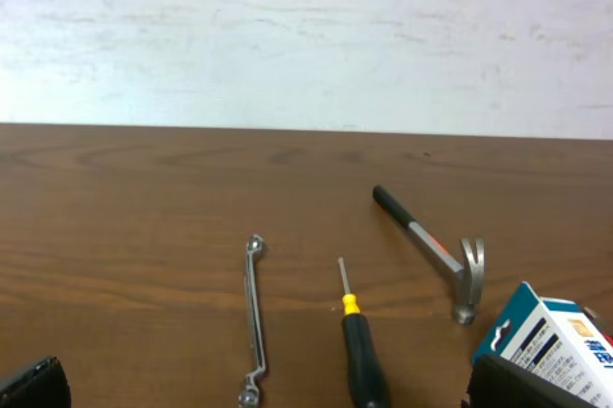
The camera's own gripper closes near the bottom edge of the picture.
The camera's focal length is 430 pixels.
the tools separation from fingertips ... 17 centimeters.
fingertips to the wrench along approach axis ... 19 centimeters.
